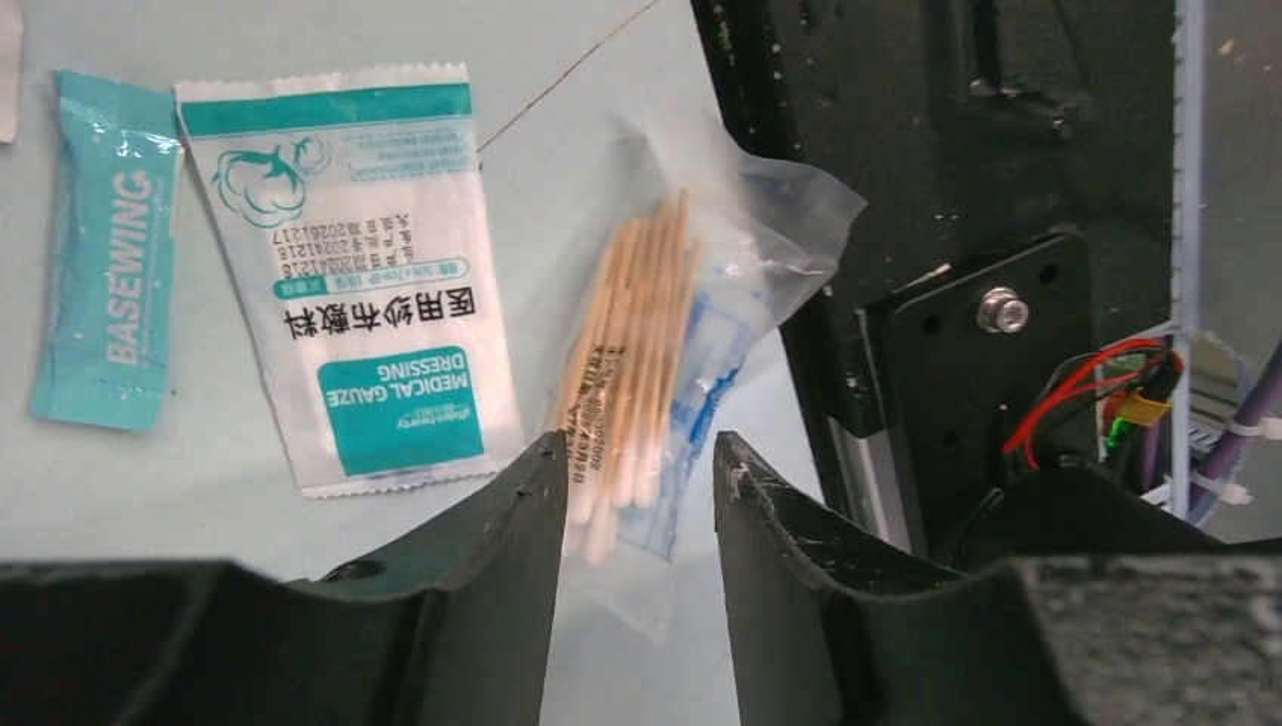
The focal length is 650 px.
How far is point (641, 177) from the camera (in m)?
0.164
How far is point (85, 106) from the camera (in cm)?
12.9
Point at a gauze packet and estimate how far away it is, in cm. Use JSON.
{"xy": [356, 289], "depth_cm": 15.3}
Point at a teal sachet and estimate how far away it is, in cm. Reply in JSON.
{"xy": [105, 251], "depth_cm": 13.8}
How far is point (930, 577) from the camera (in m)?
0.066
